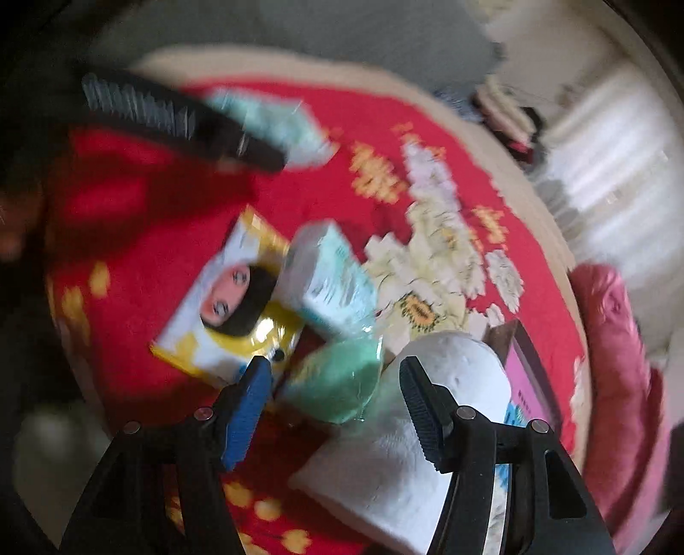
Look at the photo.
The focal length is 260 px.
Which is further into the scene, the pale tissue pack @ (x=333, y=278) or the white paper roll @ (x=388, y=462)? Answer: pale tissue pack
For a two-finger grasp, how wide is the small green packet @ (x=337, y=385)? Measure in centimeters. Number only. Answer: 4.0
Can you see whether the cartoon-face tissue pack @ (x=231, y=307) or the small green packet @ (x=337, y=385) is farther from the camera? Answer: cartoon-face tissue pack
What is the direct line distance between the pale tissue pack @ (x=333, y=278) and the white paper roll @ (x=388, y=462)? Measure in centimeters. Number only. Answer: 9.2
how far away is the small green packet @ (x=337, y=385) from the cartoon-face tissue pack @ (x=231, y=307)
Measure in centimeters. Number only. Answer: 7.4
